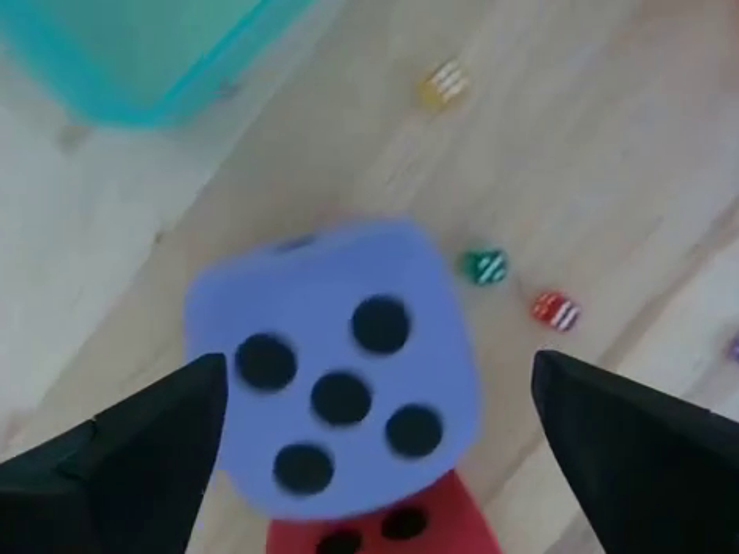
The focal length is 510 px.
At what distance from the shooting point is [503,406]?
9.38 inches

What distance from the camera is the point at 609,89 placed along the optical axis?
22.3 cm

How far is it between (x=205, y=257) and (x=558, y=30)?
172mm

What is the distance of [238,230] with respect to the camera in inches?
8.00

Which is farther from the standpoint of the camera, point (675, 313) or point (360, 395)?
point (675, 313)

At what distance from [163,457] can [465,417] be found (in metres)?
0.094

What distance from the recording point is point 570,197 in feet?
0.746

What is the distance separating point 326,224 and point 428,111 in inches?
2.44

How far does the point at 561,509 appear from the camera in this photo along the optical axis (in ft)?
0.833

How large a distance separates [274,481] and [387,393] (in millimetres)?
40

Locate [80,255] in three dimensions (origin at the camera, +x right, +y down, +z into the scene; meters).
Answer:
(-0.115, -0.008, 0.193)

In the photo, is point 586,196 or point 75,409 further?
point 586,196

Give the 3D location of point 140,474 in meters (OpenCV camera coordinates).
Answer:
(-0.032, 0.027, 0.067)

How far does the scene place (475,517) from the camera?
0.189 meters

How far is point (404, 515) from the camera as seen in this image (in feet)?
0.598

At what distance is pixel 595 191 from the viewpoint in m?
0.229

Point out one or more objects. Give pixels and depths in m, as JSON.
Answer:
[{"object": "purple-blue die", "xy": [337, 362], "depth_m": 0.136}]

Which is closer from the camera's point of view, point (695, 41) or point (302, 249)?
point (302, 249)
